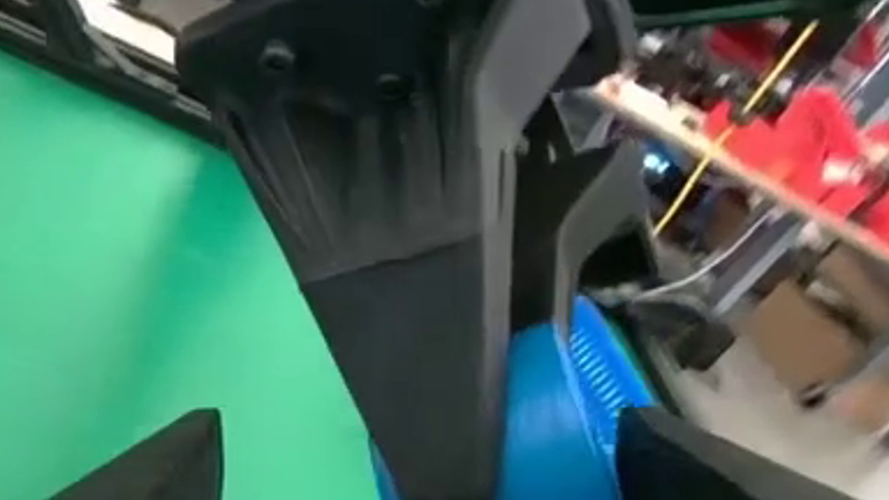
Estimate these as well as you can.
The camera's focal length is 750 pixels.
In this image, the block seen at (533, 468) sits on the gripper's right.
